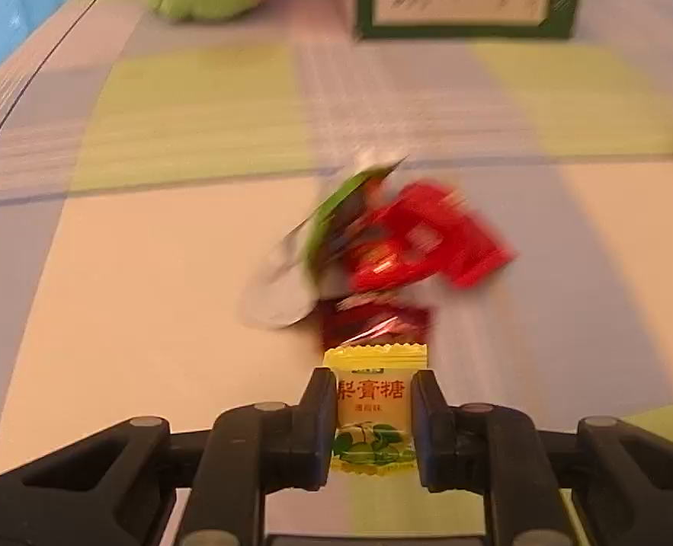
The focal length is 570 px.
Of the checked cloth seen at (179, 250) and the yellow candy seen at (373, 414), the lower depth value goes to the yellow candy.
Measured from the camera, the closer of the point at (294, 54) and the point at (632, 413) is the point at (632, 413).
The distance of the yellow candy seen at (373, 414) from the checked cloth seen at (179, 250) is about one hundred sixty-seven millimetres.
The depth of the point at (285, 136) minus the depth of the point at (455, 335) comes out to one hundred three millimetres.
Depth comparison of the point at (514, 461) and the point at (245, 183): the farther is the point at (245, 183).
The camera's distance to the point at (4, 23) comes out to nine hundred twenty-nine millimetres.
